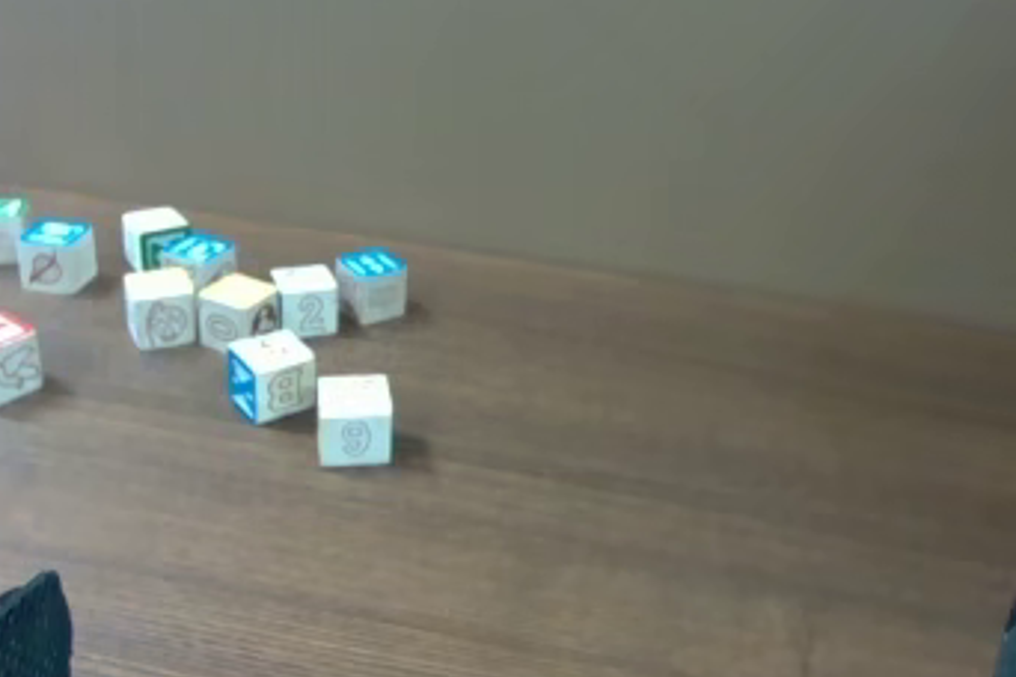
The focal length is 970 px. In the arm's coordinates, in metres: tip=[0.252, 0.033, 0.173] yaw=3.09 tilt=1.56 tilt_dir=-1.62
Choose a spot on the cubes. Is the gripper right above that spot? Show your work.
Cubes: at (271, 375)
Going straight down, the gripper lands: below the picture
Offset right in the picture ≈ -0.104 m
Offset up in the picture ≈ 0.299 m
Picture right, in the arm's axes = (cos(yaw), sin(yaw)) = (cos(3.09), sin(3.09)) = (-0.999, 0.052)
Picture up, in the arm's axes = (-sin(yaw), cos(yaw)) = (-0.052, -0.999)
Move = offset right · picture right + offset up · picture up = -0.104 · (-0.999, 0.052) + 0.299 · (-0.052, -0.999) = (0.088, -0.304) m
Target = tip + move = (0.252, 0.033) + (0.088, -0.304) = (0.340, -0.271) m
Length of the move = √(0.088² + (-0.304)²) = 0.316 m
Lined up (within 0.02 m)? 0.316 ≥ 0.02, so no
